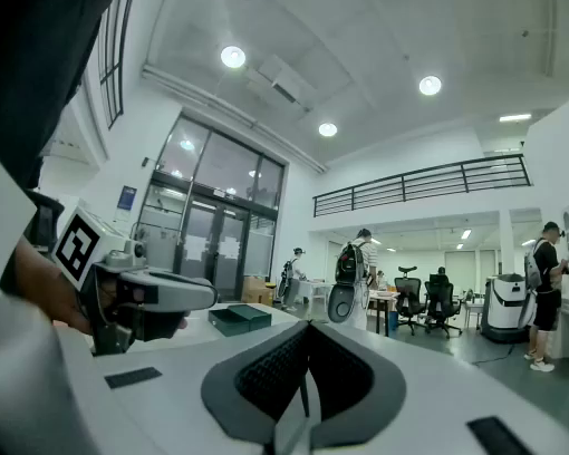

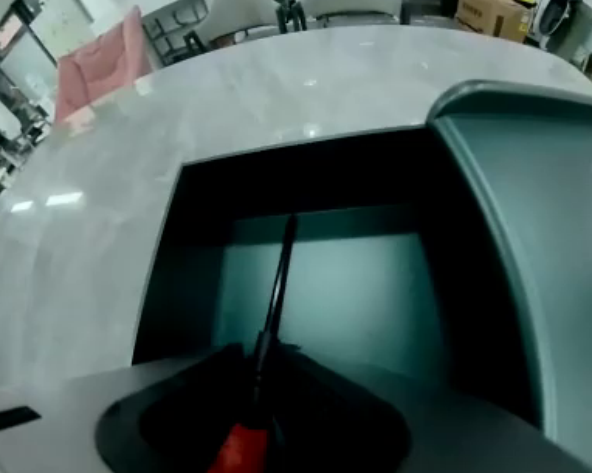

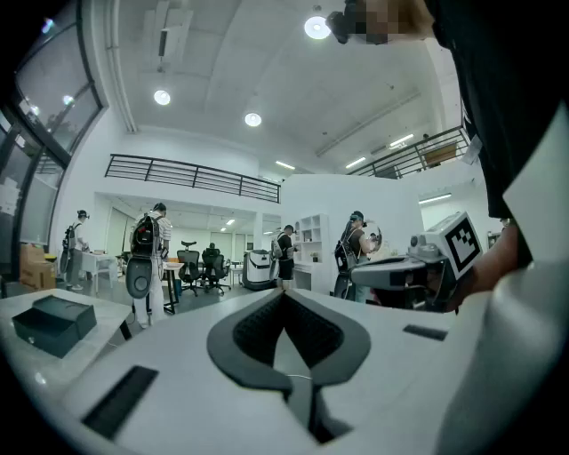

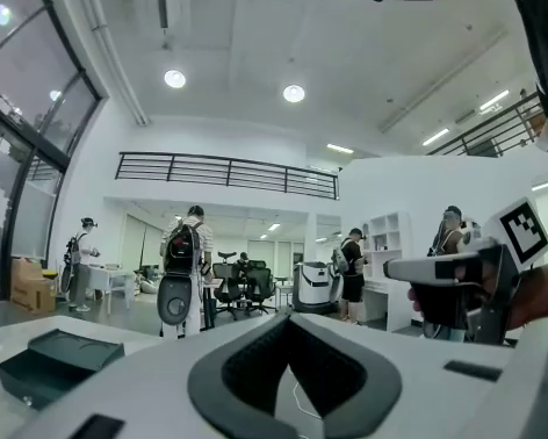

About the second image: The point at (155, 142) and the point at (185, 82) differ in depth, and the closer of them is the point at (155, 142).
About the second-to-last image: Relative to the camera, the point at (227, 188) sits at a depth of 4.4 metres.
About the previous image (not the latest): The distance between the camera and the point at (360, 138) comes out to 5.4 metres.
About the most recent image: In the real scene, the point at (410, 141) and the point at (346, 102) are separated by 3.6 metres, point to point.
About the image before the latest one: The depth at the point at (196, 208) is 4.1 metres.
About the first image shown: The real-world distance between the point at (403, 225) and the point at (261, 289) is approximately 4.1 metres.
